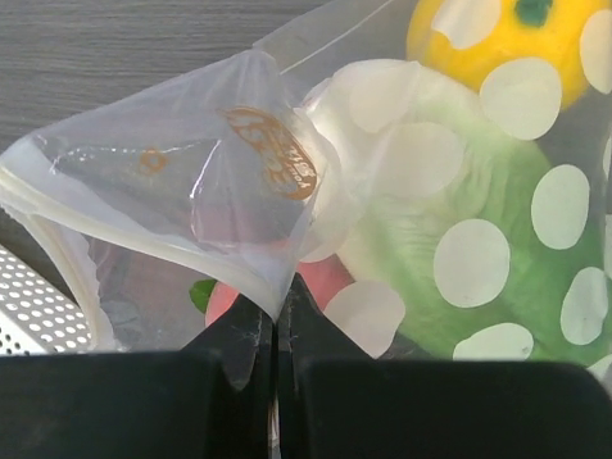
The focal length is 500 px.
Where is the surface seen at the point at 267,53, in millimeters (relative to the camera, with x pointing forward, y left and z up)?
(318, 25, 113)

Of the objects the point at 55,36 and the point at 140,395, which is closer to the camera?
the point at 140,395

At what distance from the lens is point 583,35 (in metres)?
0.19

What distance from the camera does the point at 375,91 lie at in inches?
7.57

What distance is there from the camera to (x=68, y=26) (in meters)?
0.37

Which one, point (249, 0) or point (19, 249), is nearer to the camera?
point (249, 0)

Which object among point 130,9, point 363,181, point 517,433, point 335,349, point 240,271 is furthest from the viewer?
point 130,9

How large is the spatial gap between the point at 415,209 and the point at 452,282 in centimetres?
3.2

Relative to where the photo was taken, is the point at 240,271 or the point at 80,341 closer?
the point at 240,271

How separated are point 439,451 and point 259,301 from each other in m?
0.08

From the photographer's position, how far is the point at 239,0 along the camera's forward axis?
32.2cm

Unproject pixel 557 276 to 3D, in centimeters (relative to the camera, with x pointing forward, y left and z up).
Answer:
(20.1, -9.9, -1.8)

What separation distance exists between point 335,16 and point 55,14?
222 millimetres

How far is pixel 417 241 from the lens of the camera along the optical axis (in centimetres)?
19.5

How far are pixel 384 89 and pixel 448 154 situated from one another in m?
0.04

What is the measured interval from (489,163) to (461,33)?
5.1 cm

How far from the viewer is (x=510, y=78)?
0.19m

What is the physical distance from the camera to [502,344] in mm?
202

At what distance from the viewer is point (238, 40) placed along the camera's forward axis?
12.84 inches

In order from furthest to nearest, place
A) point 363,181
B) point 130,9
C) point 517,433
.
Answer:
point 130,9
point 363,181
point 517,433

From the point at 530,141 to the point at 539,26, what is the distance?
0.140ft

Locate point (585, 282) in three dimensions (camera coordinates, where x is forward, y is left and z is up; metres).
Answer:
(0.204, -0.112, -0.021)

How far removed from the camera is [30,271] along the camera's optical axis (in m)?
0.38
